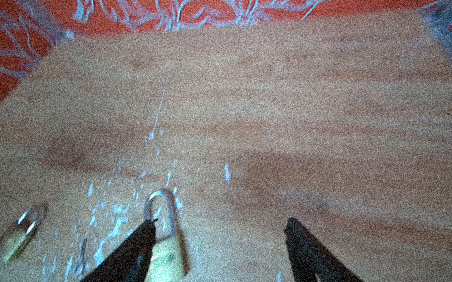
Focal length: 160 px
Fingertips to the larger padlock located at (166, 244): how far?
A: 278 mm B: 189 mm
B
